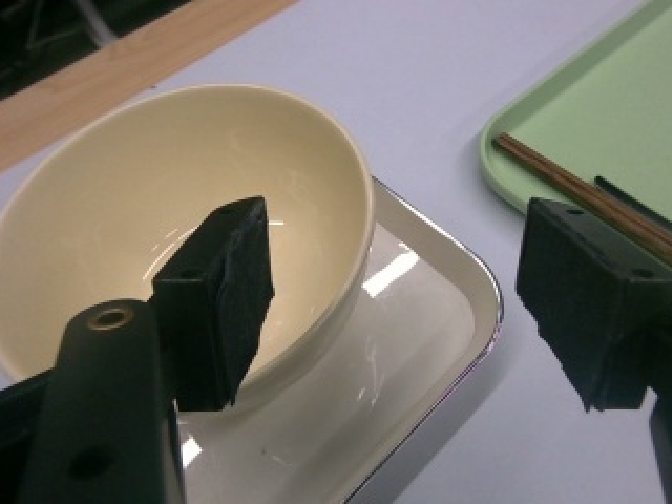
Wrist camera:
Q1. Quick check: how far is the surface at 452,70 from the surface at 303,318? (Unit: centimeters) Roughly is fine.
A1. Around 17 centimeters

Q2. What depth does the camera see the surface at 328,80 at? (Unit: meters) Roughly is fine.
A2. Around 0.27 meters

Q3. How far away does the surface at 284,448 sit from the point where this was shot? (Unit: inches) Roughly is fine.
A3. Around 7 inches

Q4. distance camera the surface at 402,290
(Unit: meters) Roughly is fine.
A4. Around 0.19 meters

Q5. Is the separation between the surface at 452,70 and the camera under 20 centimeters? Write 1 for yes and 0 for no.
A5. 0

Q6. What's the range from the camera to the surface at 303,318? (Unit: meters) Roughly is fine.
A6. Around 0.19 meters

